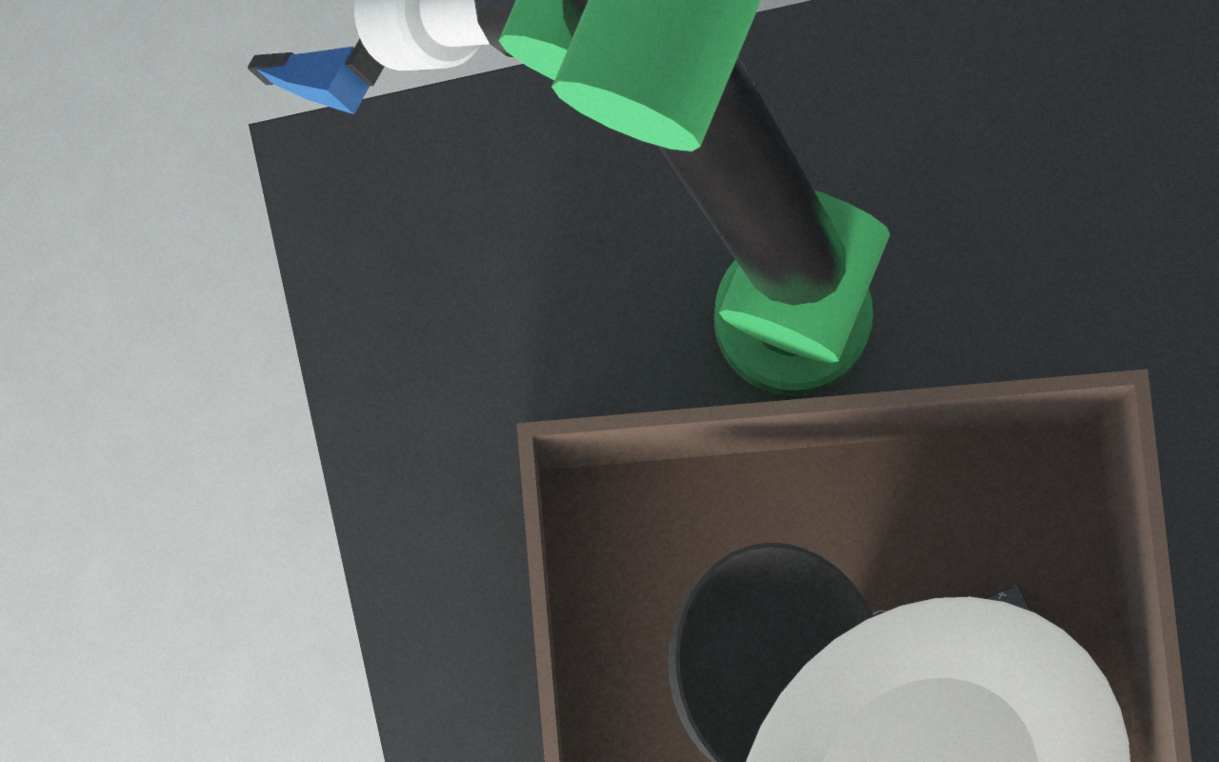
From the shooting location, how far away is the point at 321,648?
3.120 m

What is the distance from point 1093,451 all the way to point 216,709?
1.081 metres

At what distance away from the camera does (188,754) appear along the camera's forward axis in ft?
10.189

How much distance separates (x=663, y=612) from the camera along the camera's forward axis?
2.300m

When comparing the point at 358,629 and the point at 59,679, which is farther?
the point at 59,679

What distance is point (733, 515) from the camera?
2310 millimetres

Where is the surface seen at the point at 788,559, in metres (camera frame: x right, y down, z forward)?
(0.114, 0.114, 2.175)

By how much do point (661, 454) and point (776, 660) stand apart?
0.174m

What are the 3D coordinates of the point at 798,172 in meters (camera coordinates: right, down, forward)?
(0.109, -0.120, 1.966)

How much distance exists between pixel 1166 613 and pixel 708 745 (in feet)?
0.981

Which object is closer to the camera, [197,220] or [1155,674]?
[1155,674]

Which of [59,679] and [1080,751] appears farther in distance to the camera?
[59,679]

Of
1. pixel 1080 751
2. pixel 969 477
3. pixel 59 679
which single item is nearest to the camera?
pixel 1080 751

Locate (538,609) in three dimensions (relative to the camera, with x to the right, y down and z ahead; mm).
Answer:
(-44, 143, 2134)

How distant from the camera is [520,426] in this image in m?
2.152

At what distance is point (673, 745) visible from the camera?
7.502ft

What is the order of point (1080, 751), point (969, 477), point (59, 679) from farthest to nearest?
point (59, 679)
point (969, 477)
point (1080, 751)

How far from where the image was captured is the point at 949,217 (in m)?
2.345

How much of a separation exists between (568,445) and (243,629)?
3.235ft

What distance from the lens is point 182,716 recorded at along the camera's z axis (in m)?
3.111

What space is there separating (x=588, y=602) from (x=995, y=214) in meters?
0.387

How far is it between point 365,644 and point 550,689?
0.217 metres

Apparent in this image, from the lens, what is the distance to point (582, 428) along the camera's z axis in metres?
2.151
